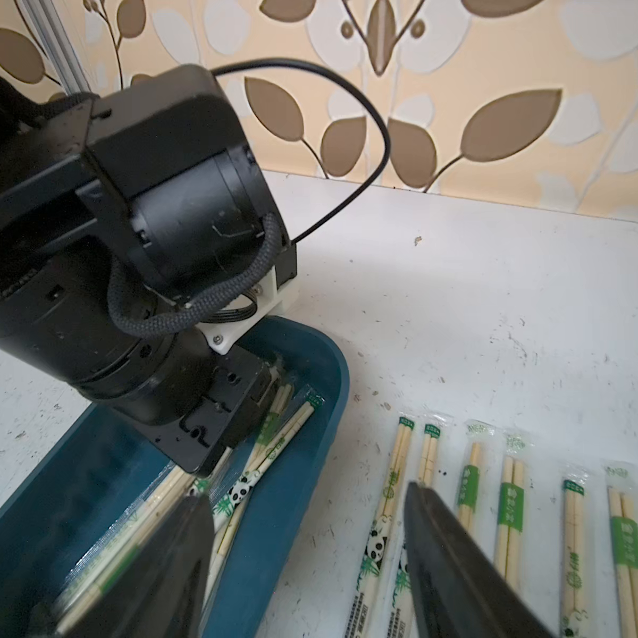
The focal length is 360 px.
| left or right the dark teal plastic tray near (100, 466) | Left |
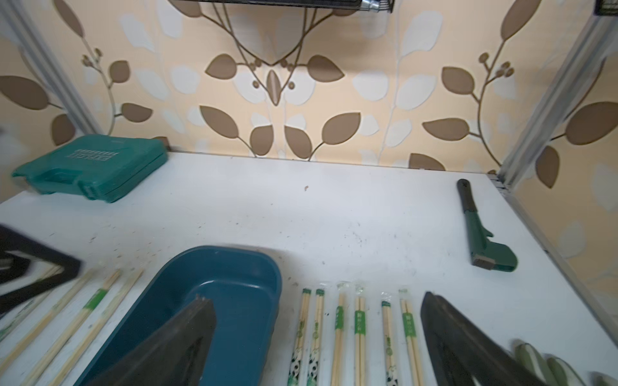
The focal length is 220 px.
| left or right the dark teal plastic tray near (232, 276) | Left |
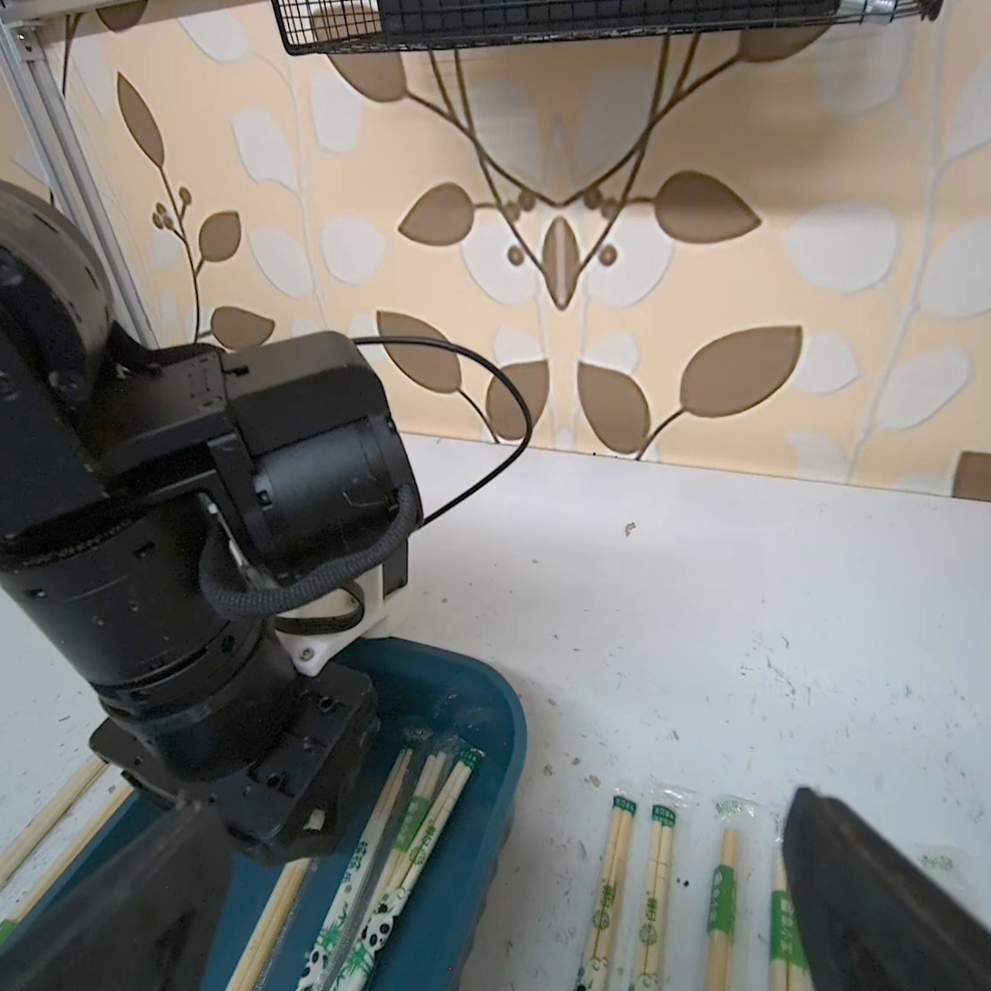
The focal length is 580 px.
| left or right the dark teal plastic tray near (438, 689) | Left |
